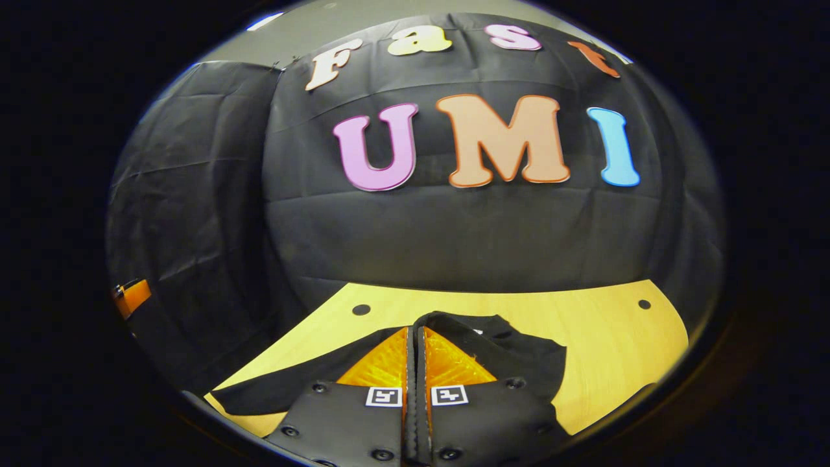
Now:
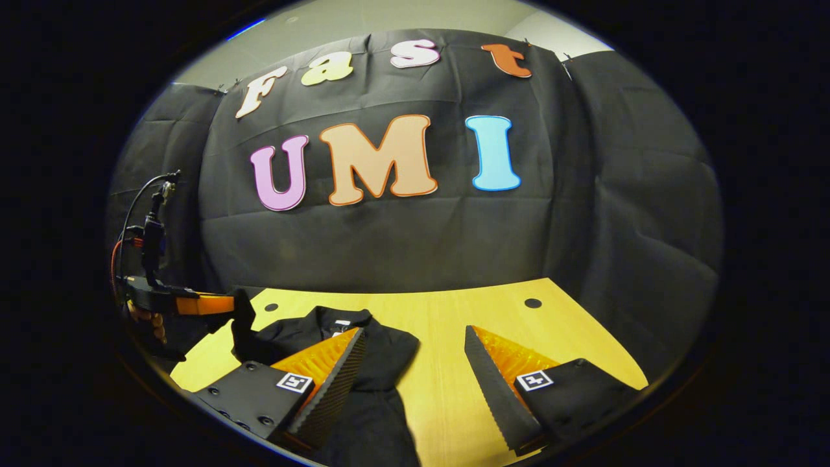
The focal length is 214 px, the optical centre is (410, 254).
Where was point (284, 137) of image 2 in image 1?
[382, 106]
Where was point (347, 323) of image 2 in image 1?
[481, 333]
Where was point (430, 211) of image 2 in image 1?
[559, 201]
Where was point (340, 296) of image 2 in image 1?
[449, 295]
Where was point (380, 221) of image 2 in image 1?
[506, 209]
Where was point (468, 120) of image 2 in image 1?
[590, 111]
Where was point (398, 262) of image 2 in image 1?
[523, 257]
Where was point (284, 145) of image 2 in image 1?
[383, 114]
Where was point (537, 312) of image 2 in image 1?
[649, 314]
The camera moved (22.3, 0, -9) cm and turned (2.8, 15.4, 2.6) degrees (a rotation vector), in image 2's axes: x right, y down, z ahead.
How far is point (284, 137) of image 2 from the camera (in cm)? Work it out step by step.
In image 1: (382, 106)
Lens distortion: too large to triangulate
Depth: about 59.2 cm
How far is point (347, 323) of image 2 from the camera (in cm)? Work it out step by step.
In image 1: (481, 333)
Lens distortion: too large to triangulate
Depth: about 55.0 cm
